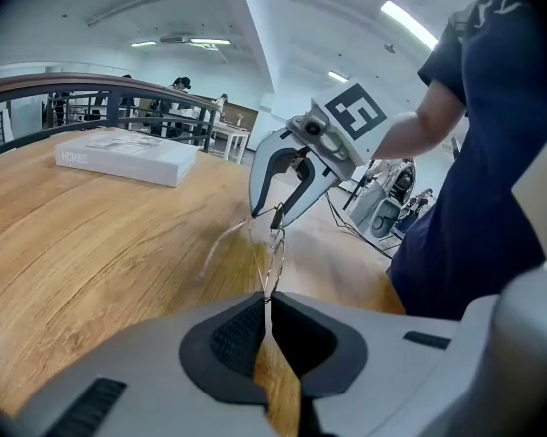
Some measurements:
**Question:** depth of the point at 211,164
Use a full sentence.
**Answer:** The point at 211,164 has a depth from the camera of 36.6 cm.

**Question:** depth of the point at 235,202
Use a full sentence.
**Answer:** From where the picture was taken, the point at 235,202 is about 25.2 cm away.

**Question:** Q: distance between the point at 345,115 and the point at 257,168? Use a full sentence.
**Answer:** The segment joining the point at 345,115 and the point at 257,168 has a length of 11.5 cm.

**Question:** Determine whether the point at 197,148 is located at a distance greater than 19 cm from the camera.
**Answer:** yes

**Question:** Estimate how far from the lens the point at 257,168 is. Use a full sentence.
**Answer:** From the lens, the point at 257,168 is about 16.9 cm away.

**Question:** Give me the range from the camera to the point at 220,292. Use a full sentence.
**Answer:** The distance between the lens and the point at 220,292 is 11.6 cm.

